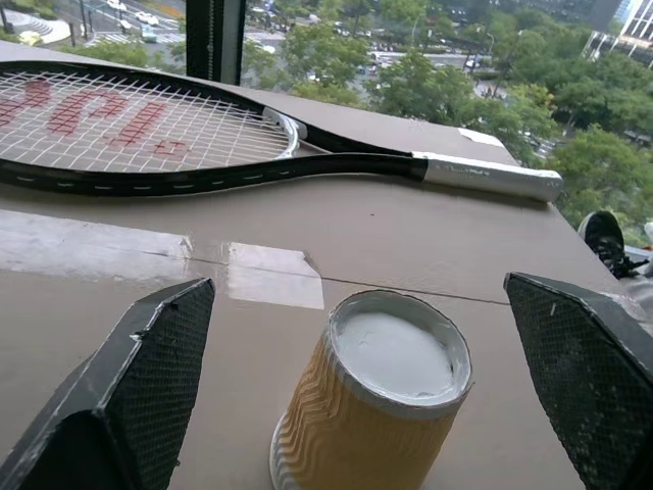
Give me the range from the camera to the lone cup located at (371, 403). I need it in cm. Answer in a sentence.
Relative to the camera, the lone cup located at (371, 403) sits at a depth of 12.0 centimetres.

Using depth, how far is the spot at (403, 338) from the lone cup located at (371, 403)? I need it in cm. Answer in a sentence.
A straight line from the spot at (403, 338) to the lone cup located at (371, 403) would be 2.9 centimetres long.

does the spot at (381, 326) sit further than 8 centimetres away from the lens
yes

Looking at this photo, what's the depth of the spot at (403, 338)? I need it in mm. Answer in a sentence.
The z-distance from the camera to the spot at (403, 338) is 141 millimetres.

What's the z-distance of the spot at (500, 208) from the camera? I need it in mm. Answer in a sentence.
The distance from the camera to the spot at (500, 208) is 421 millimetres.

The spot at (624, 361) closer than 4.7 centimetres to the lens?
no

